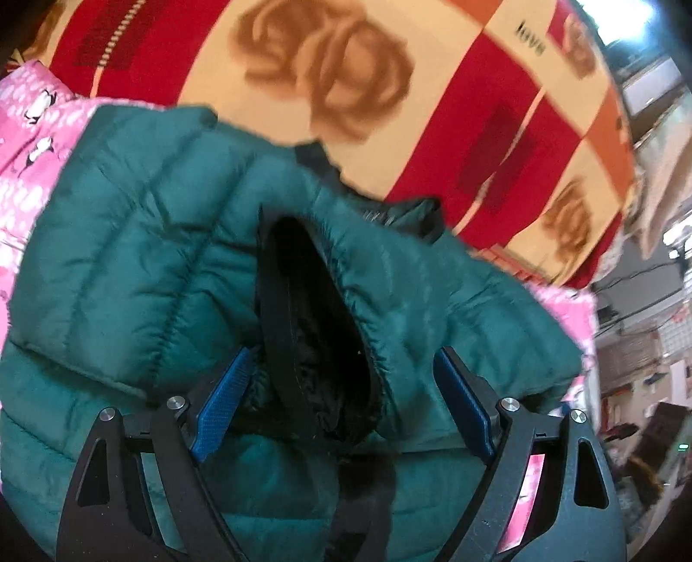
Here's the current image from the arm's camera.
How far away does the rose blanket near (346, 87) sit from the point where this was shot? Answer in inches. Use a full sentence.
From where the picture was taken, the rose blanket near (346, 87) is about 8.7 in away.
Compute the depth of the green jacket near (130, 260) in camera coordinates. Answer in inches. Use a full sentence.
The green jacket near (130, 260) has a depth from the camera of 3.7 in.
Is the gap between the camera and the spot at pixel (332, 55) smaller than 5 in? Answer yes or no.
no
